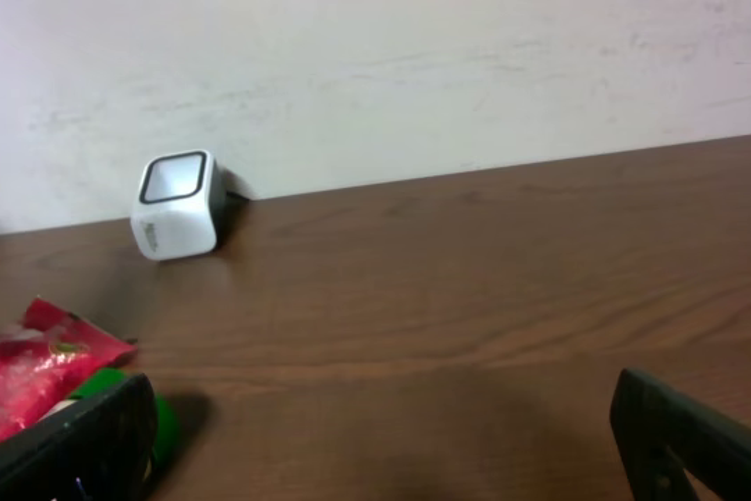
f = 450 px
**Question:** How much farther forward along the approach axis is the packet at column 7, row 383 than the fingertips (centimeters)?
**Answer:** 16.8

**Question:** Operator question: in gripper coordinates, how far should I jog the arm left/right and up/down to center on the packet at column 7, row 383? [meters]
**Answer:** left 0.257 / down 0.141

